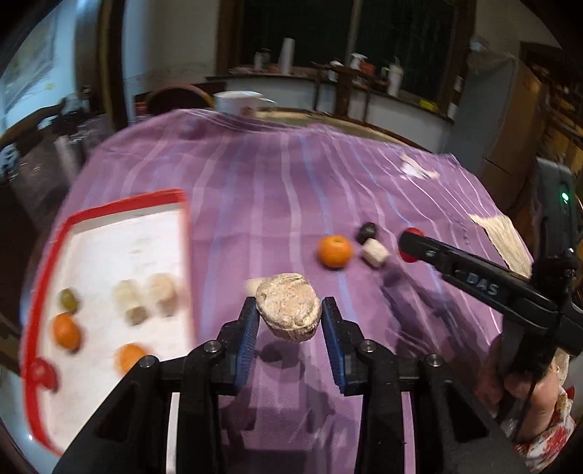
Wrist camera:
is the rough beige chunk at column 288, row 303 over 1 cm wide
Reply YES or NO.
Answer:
YES
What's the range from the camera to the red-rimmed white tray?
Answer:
The photo places the red-rimmed white tray at a depth of 22.6 cm.
